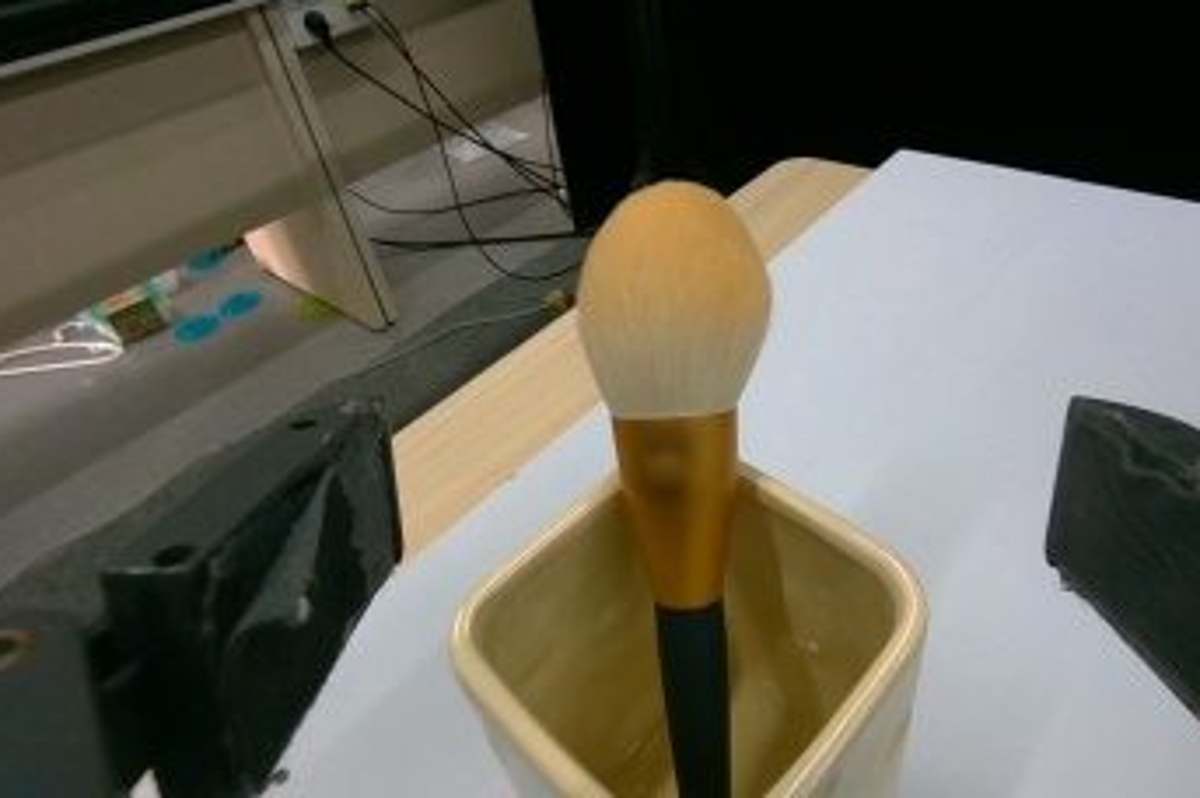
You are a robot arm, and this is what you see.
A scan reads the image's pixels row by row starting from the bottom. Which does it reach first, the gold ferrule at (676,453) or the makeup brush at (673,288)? the gold ferrule
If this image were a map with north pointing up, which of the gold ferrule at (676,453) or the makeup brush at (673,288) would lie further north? the makeup brush
